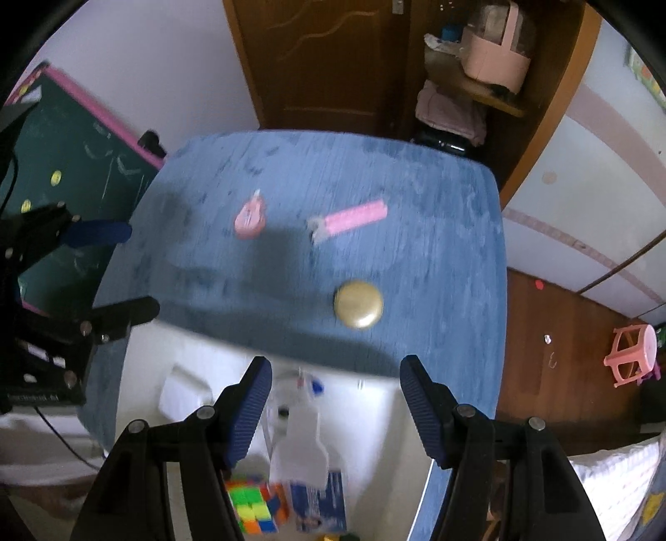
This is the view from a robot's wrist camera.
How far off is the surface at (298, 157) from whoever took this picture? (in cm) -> 38 cm from the camera.
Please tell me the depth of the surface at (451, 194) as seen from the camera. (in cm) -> About 34 cm from the camera.
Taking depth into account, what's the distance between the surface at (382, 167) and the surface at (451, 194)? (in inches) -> Approximately 4 in.
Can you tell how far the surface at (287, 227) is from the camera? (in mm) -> Depth: 333 mm.
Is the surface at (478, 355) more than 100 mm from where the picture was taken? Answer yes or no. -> yes
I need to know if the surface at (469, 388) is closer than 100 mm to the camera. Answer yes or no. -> no
